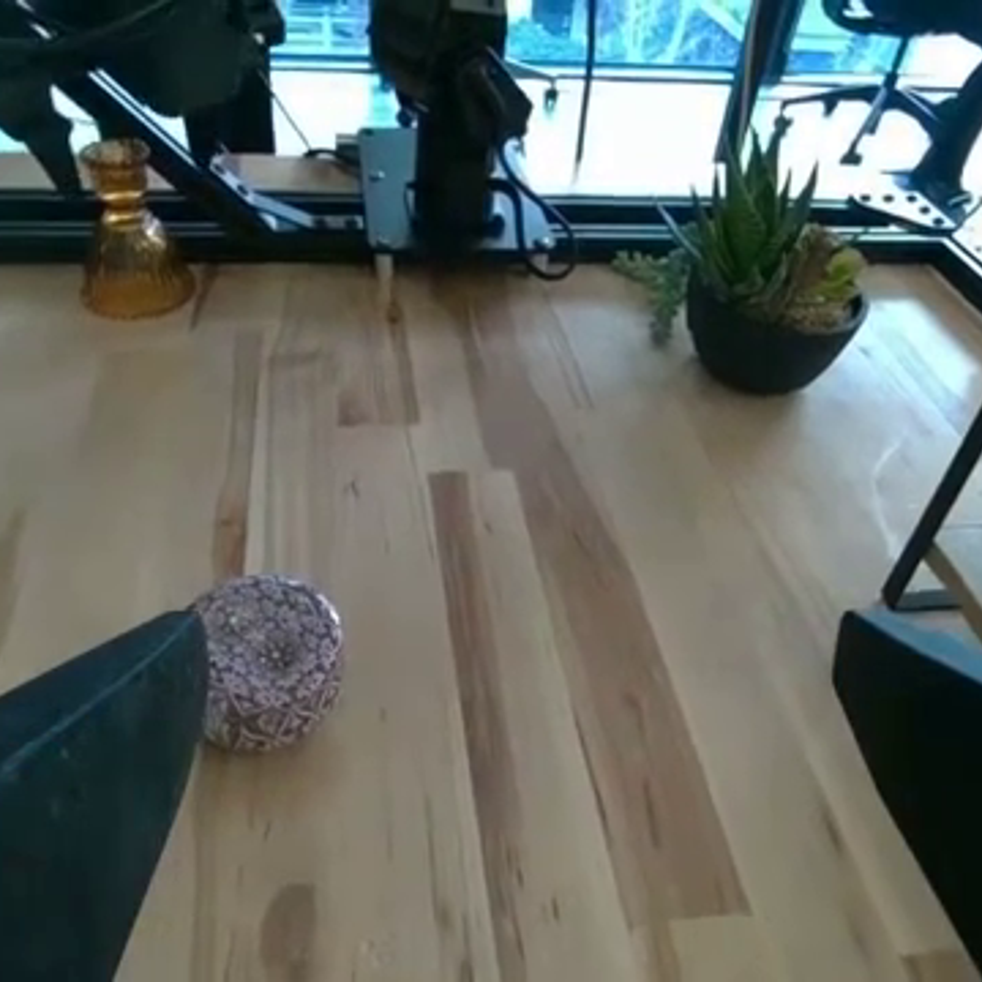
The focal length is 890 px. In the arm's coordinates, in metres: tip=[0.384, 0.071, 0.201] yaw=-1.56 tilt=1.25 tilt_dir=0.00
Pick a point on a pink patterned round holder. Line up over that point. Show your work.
Pink patterned round holder: pixel (271, 623)
Going straight down, the gripper lands: below the picture
Gap right in the picture ≈ -0.075 m
Gap up in the picture ≈ 0.149 m
Picture right, in the arm's axes = (cos(yaw), sin(yaw)) = (cos(-1.56), sin(-1.56)) = (0.011, -1.000)
Picture up, in the arm's axes = (-sin(yaw), cos(yaw)) = (1.000, 0.011)
Move = gap right × picture right + gap up × picture up = -0.075 × (0.011, -1.000) + 0.149 × (1.000, 0.011) = (0.148, 0.077) m
Goal = tip + move = (0.384, 0.071) + (0.148, 0.077) = (0.532, 0.148) m
Length of the move = √(0.148² + 0.077²) = 0.167 m
Lined up to begin with (within 0.02 m)? 0.167 ≥ 0.02, so no
